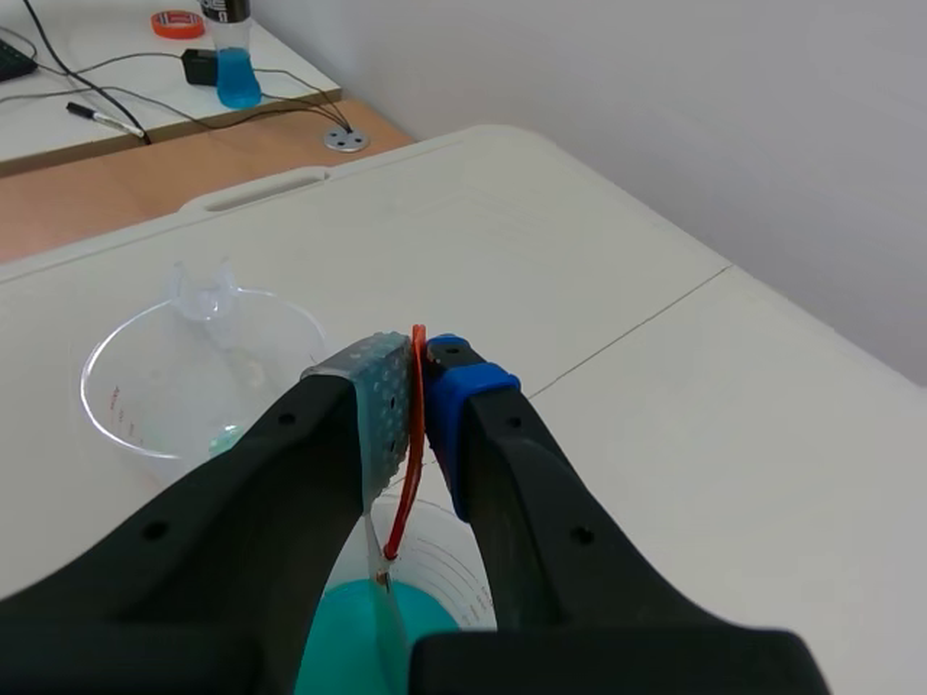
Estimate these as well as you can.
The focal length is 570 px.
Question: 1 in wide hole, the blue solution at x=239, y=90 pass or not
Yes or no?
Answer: no

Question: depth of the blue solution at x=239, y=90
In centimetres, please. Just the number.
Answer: 91.2

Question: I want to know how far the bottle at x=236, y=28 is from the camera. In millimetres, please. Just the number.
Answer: 842

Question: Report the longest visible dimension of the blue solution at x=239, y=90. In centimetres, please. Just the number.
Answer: 8.8

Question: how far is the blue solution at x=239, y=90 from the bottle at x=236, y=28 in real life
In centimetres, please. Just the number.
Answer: 9.7

